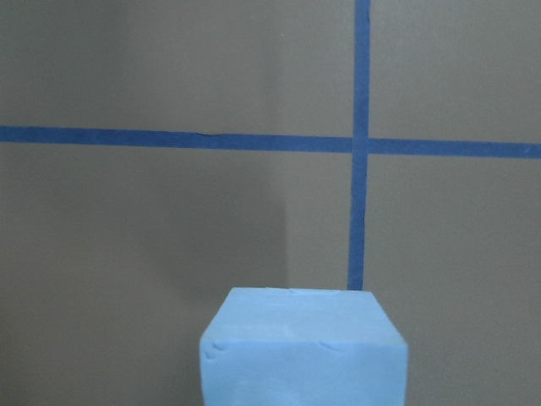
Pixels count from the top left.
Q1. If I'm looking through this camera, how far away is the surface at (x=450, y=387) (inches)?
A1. Around 9.9 inches.

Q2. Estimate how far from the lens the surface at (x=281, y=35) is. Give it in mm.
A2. About 240 millimeters.

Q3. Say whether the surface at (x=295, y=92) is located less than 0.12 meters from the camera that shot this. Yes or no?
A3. No.

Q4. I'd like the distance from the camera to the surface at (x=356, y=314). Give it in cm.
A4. The camera is 15.4 centimeters from the surface at (x=356, y=314).

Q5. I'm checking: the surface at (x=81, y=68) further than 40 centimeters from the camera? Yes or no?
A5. No.

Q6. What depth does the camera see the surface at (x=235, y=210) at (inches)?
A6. That's 9.5 inches.

